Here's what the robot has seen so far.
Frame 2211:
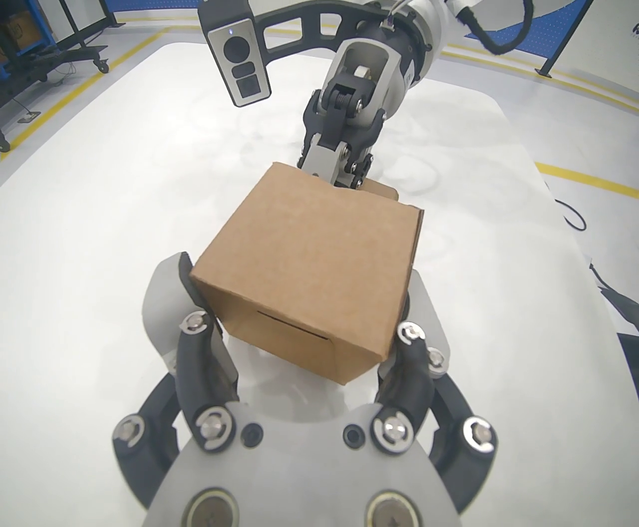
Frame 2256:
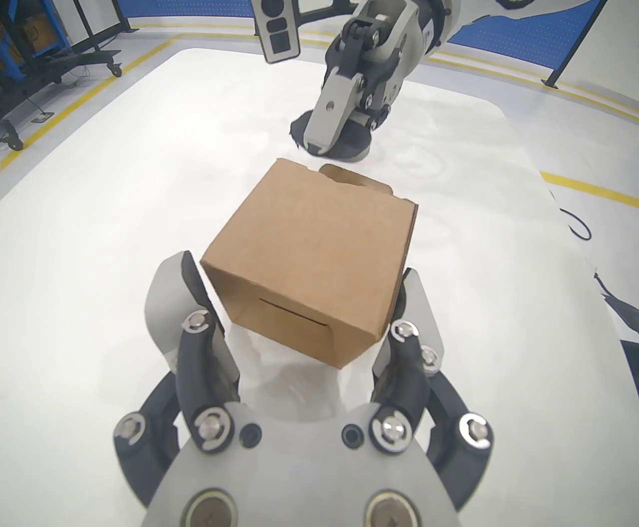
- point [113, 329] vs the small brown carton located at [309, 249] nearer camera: small brown carton located at [309, 249]
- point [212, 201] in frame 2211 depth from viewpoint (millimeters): 214
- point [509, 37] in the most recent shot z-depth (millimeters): 2026
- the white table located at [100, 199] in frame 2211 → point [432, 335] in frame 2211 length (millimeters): 276
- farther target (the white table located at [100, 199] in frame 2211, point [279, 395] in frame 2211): white table located at [100, 199] in frame 2211
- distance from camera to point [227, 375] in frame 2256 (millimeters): 83
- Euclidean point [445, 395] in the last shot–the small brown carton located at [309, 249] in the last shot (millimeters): 72
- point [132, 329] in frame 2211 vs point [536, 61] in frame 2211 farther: point [536, 61] in frame 2211
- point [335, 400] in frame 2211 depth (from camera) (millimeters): 140
